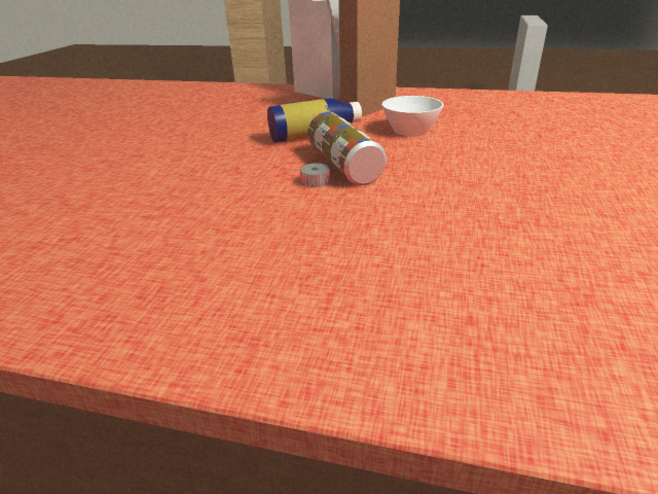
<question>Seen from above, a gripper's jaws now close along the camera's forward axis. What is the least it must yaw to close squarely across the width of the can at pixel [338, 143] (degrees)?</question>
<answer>69</answer>
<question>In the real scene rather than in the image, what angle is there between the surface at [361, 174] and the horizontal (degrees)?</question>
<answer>90</answer>
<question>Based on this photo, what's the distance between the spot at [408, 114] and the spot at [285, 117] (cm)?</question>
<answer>17.2</answer>
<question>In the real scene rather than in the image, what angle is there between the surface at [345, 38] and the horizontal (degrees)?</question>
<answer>90</answer>
